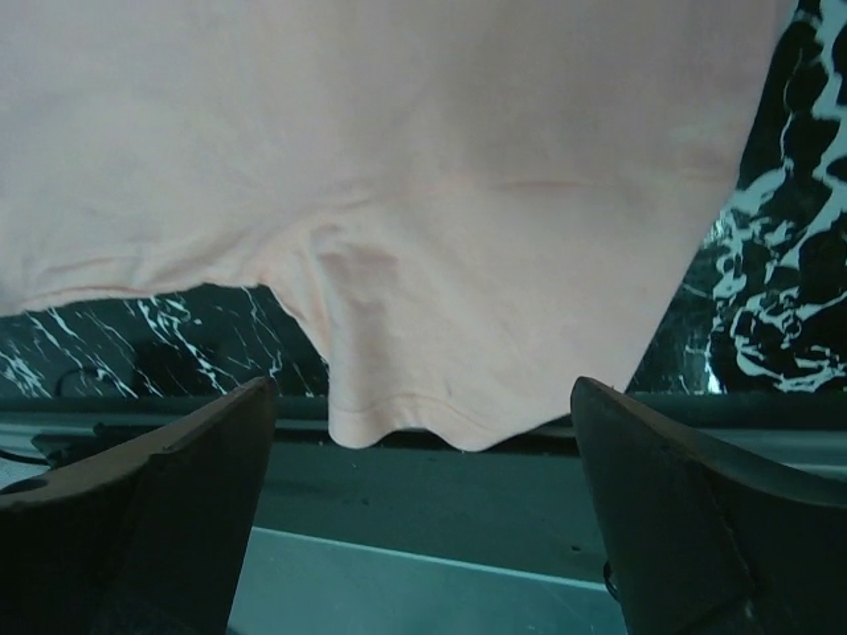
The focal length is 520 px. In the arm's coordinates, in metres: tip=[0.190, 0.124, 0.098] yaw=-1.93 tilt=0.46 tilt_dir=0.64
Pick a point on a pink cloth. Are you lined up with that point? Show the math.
Pink cloth: pixel (474, 191)
Spot straight below the gripper: (505, 256)
Gap right in the image ≈ -0.013 m
Gap up in the image ≈ 0.027 m
Image right, in the arm's axes = (cos(yaw), sin(yaw)) = (cos(-1.93), sin(-1.93)) = (-0.352, -0.936)
Image up, in the arm's axes = (-sin(yaw), cos(yaw)) = (0.936, -0.352)
Move = gap right × image right + gap up × image up = -0.013 × (-0.352, -0.936) + 0.027 × (0.936, -0.352) = (0.030, 0.003) m
New position = tip + move = (0.190, 0.124) + (0.030, 0.003) = (0.220, 0.127) m
Length of the move = √(0.030² + 0.003²) = 0.030 m
Lined up (within 0.02 m)? 0.030 ≥ 0.02, so no
